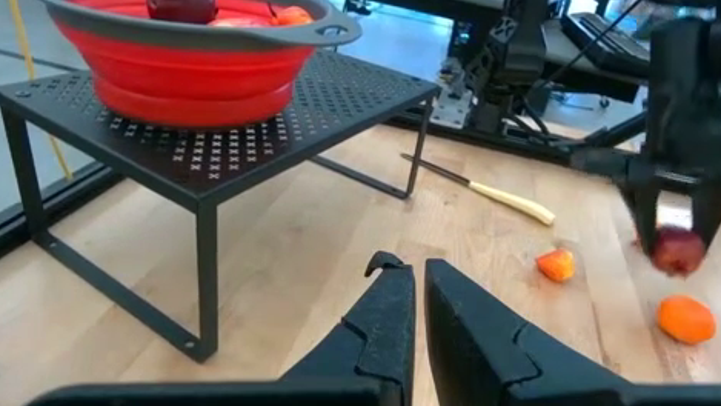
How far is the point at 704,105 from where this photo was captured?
0.396m

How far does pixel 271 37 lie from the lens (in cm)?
27.4

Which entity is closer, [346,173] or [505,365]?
[505,365]

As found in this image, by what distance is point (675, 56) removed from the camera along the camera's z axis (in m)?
0.405

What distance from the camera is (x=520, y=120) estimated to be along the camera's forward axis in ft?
2.442

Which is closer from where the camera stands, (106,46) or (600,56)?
(106,46)

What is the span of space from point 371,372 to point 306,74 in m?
0.445

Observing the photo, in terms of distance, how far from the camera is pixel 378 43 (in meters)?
3.383

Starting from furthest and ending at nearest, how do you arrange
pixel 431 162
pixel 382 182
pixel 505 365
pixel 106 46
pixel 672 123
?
pixel 431 162
pixel 382 182
pixel 672 123
pixel 106 46
pixel 505 365

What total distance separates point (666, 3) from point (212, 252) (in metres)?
0.421

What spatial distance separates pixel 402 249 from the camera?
19.19 inches

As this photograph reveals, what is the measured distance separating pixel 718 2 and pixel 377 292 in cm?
43.6

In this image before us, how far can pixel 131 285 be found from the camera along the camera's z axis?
400mm

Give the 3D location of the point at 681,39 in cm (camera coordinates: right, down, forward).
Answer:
(26.6, -13.5, 39.9)

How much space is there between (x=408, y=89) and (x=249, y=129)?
0.189 m

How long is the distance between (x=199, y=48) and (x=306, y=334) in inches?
8.55

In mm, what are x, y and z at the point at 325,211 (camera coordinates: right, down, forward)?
(-37, 9, 527)

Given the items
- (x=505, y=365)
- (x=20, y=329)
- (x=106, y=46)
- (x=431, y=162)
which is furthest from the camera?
(x=431, y=162)

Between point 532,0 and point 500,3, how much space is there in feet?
1.543

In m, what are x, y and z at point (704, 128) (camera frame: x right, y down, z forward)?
(0.279, -0.060, 0.392)

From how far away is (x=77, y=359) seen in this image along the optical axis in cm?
33.5

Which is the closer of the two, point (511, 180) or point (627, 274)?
point (627, 274)

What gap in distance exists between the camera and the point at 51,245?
1.387ft
